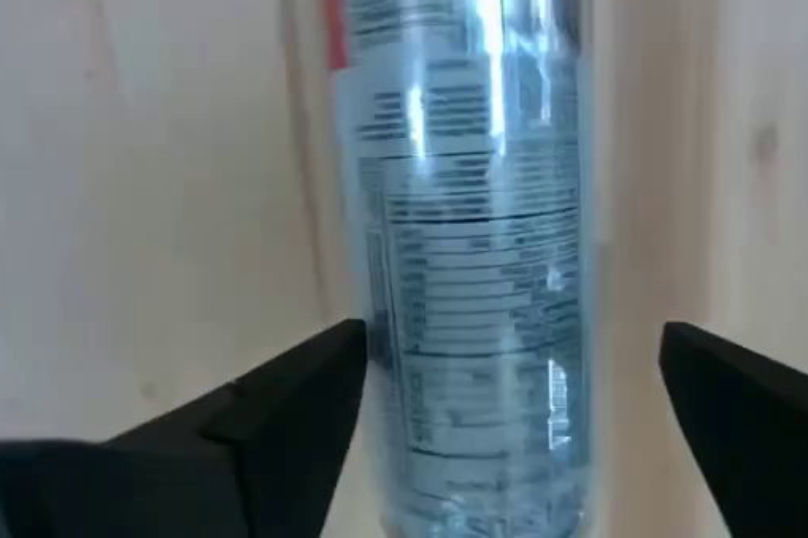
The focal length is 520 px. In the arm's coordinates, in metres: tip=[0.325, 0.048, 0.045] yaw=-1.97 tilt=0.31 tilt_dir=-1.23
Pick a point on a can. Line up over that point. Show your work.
Can: pixel (462, 253)
Where the gripper would land: (518, 343)
Offset right in the picture ≈ -0.016 m
Offset up in the picture ≈ 0.022 m
Picture right, in the arm's axes = (cos(yaw), sin(yaw)) = (cos(-1.97), sin(-1.97)) = (-0.389, -0.921)
Picture up, in the arm's axes = (-sin(yaw), cos(yaw)) = (0.921, -0.389)
Move = offset right · picture right + offset up · picture up = -0.016 · (-0.389, -0.921) + 0.022 · (0.921, -0.389) = (0.026, 0.006) m
Goal = tip + move = (0.325, 0.048) + (0.026, 0.006) = (0.351, 0.054) m
Distance to move = √(0.026² + 0.006²) = 0.027 m
Already lined up (within 0.02 m)? 0.027 ≥ 0.02, so no
